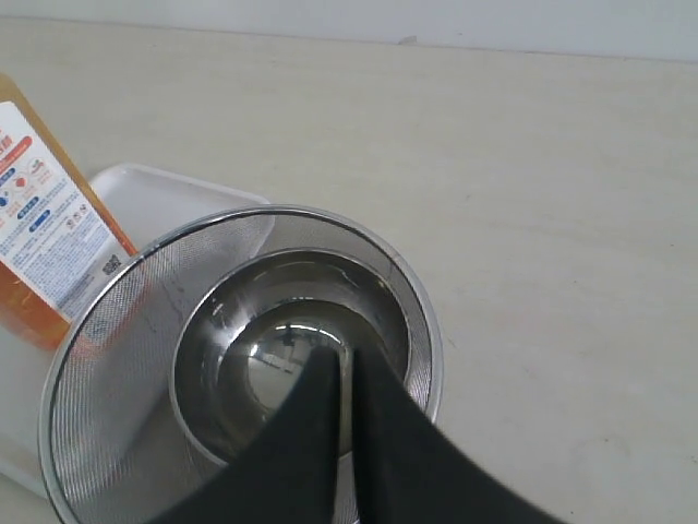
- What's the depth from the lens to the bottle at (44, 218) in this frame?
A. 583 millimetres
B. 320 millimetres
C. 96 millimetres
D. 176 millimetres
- B. 320 millimetres
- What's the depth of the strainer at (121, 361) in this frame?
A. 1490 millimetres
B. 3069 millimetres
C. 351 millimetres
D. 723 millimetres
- C. 351 millimetres
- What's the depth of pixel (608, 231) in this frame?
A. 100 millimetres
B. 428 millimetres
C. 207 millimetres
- B. 428 millimetres
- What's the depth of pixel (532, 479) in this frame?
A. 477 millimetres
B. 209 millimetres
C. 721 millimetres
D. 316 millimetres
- D. 316 millimetres
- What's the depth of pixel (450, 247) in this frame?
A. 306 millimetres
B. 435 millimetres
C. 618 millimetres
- B. 435 millimetres
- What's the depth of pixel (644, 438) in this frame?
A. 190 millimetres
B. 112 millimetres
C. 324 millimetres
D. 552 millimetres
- C. 324 millimetres
